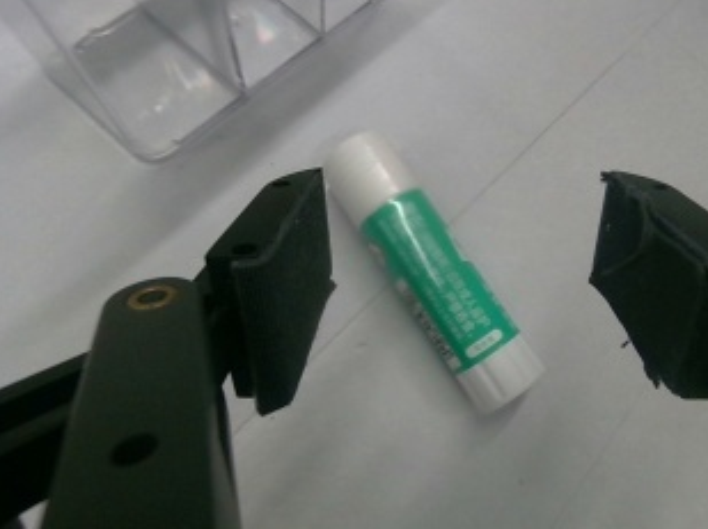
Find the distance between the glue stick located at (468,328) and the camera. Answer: 149 millimeters
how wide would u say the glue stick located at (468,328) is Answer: 22 millimeters
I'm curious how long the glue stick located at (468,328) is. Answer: 97 millimeters
